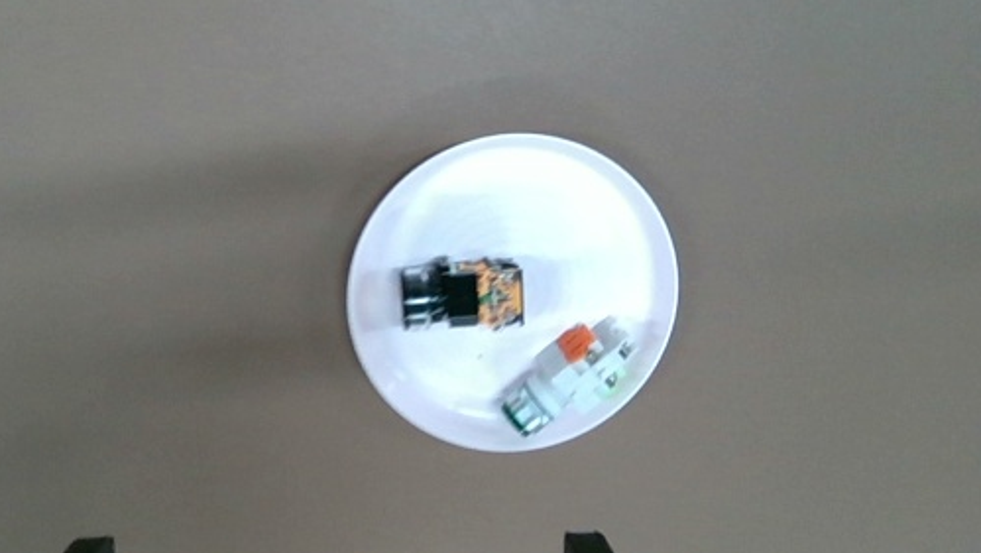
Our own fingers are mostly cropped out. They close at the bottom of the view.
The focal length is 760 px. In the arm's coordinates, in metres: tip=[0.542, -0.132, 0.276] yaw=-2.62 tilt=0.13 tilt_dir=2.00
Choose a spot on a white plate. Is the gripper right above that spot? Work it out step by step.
White plate: pixel (582, 239)
Where the gripper would land: (370, 262)
Error right in the picture ≈ 0.120 m
Error up in the picture ≈ 0.012 m
Picture right, in the arm's axes = (cos(yaw), sin(yaw)) = (cos(-2.62), sin(-2.62)) = (-0.867, -0.498)
Picture up, in the arm's axes = (-sin(yaw), cos(yaw)) = (0.498, -0.867)
Move = error right × picture right + error up × picture up = 0.120 × (-0.867, -0.498) + 0.012 × (0.498, -0.867) = (-0.098, -0.070) m
Target = tip + move = (0.542, -0.132) + (-0.098, -0.070) = (0.444, -0.202) m
Distance to move = √((-0.098)² + (-0.070)²) = 0.120 m
Lined up (within 0.02 m)? 0.120 ≥ 0.02, so no
